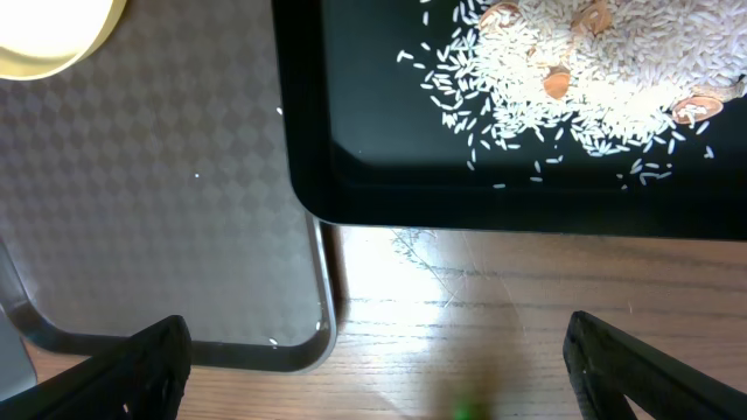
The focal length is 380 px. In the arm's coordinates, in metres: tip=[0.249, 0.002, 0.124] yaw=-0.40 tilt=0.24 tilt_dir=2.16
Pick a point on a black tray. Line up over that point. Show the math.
Black tray: pixel (379, 174)
Where the gripper would land: (414, 211)
Offset right in the image ≈ -0.022 m
Offset up in the image ≈ 0.014 m
Image right, in the arm's axes = (cos(yaw), sin(yaw)) = (cos(-0.40), sin(-0.40)) = (0.921, -0.389)
Image up, in the arm's axes = (-sin(yaw), cos(yaw)) = (0.389, 0.921)
Move = offset right · image right + offset up · image up = -0.022 · (0.921, -0.389) + 0.014 · (0.389, 0.921) = (-0.015, 0.021) m
Target = tip + move = (0.249, 0.002) + (-0.015, 0.021) = (0.234, 0.023) m
Length of the move = √((-0.015)² + 0.021²) = 0.026 m
Lined up before the move (within 0.02 m)? 0.026 ≥ 0.02, so no
